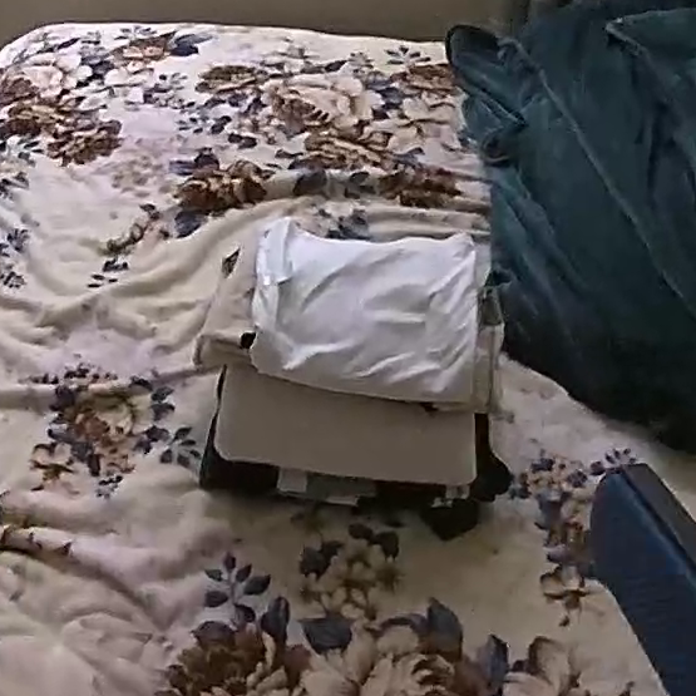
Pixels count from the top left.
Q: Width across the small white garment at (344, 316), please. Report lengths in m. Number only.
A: 0.220
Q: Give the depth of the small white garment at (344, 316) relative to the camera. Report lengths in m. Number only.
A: 0.721
